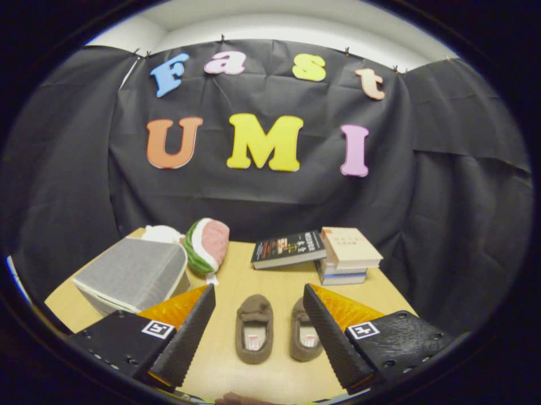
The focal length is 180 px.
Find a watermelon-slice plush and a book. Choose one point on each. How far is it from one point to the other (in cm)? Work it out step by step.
Watermelon-slice plush: pixel (205, 243), depth: about 54.3 cm
Book: pixel (298, 248), depth: about 60.6 cm
Gap across the image: about 30.3 cm
Depth gap = 60.6 - 54.3 = 6.3 cm
Distance = sqrt(gap across the image^2 + depth gap^2) = sqrt(30.3^2 + 6.3^2) = 30.9 cm
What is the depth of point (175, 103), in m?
0.744
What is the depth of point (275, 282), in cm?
54.1
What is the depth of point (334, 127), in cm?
78.5
